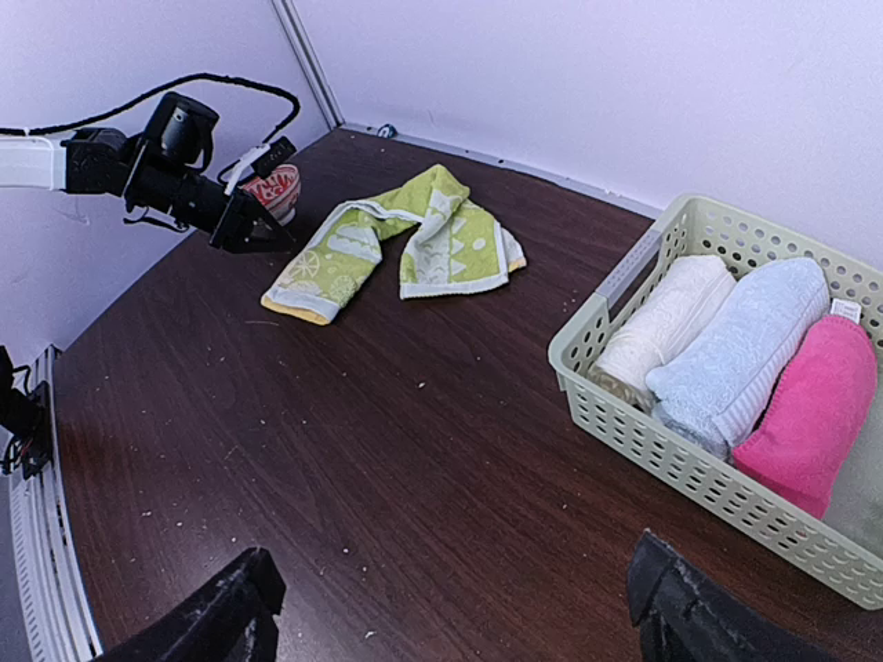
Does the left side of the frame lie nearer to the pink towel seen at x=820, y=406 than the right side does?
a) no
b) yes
a
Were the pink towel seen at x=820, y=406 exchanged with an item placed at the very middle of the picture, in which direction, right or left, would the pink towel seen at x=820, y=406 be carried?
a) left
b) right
a
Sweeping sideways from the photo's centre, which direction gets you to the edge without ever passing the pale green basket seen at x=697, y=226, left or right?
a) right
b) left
b
